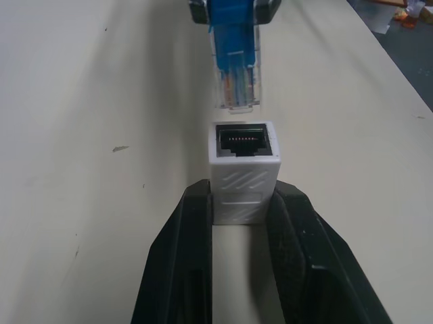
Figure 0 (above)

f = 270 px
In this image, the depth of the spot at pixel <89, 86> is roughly 14.8 cm.
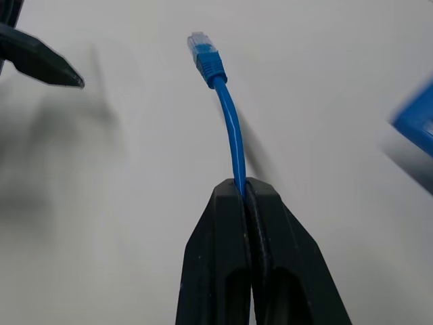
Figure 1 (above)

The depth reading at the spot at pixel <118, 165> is 18.5 cm.
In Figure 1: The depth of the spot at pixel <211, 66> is 11.7 cm.
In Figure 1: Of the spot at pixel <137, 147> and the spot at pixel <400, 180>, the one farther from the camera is the spot at pixel <137, 147>.
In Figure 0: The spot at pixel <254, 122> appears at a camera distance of 8.4 cm.
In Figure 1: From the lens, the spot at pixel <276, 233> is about 6.5 cm away.
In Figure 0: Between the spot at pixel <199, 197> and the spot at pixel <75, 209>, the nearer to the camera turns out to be the spot at pixel <199, 197>.
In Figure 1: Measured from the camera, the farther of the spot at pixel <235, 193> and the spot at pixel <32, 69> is the spot at pixel <32, 69>.
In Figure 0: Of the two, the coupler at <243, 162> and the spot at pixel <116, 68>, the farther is the spot at pixel <116, 68>.
